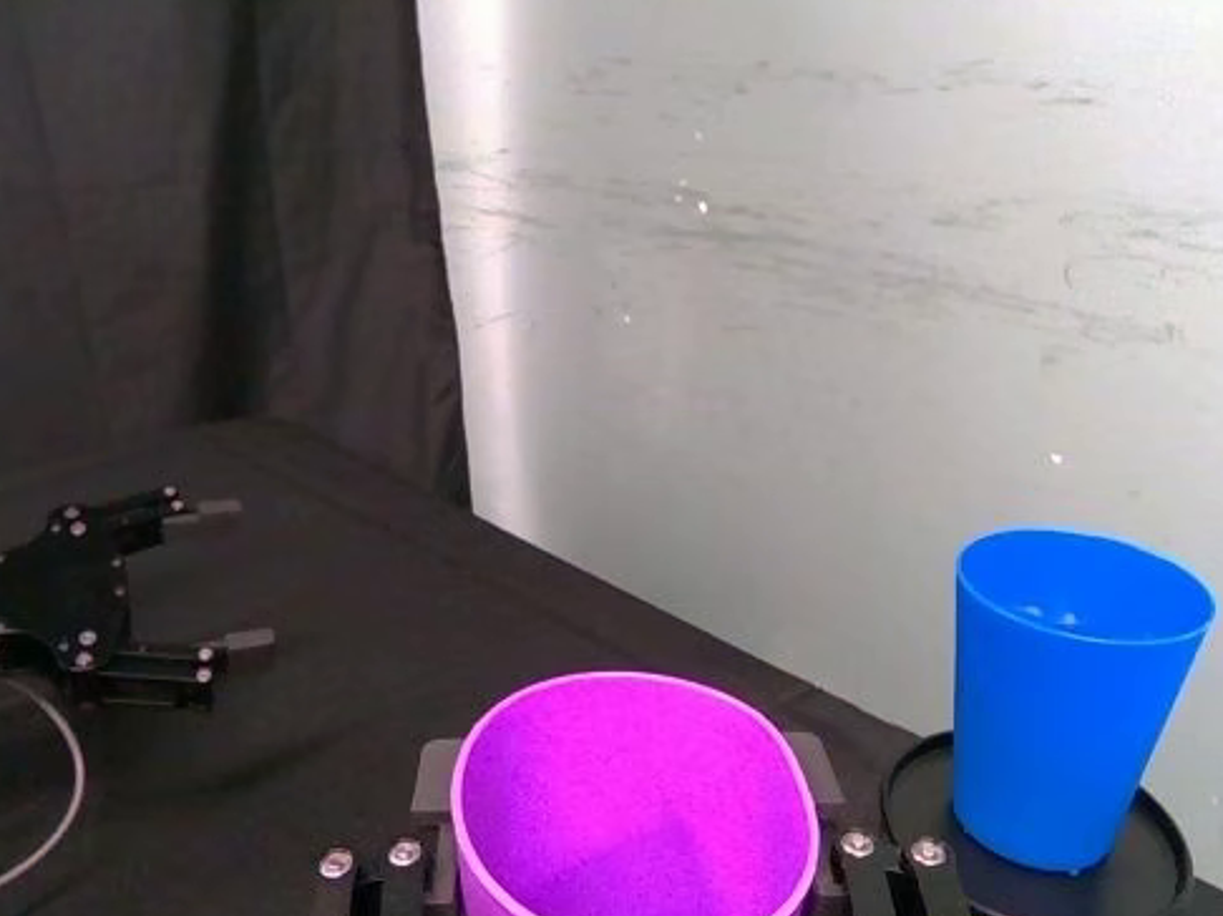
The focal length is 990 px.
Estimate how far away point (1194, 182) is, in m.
0.579
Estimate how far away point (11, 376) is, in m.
0.789
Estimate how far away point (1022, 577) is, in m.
0.295
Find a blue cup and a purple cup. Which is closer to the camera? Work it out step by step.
Blue cup: at (1100, 650), depth ≈ 23.8 cm
Purple cup: at (637, 829), depth ≈ 16.5 cm
Comparison: 16.5 < 23.8
Closer: purple cup
